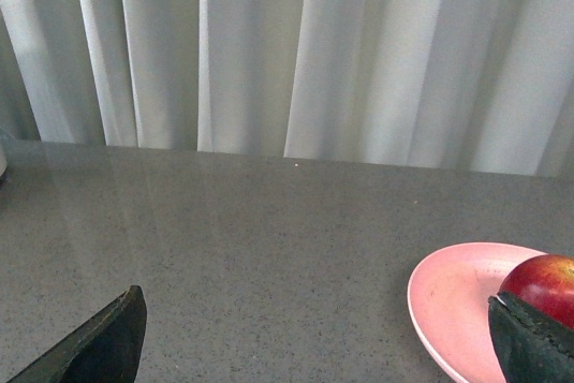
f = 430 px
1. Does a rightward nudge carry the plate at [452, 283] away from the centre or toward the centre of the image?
Away from the centre
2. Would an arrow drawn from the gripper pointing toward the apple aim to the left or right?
Right
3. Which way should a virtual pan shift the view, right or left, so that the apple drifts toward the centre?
Right
